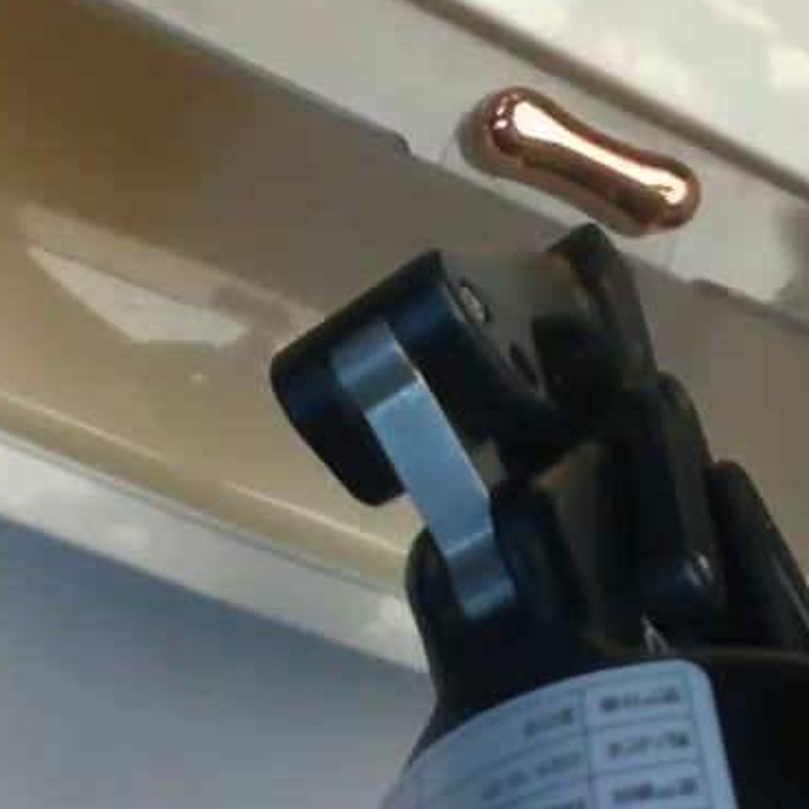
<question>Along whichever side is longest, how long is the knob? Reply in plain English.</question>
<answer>That's around 4.8 cm.</answer>
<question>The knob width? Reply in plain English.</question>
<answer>I'd put it at 1.5 cm.</answer>
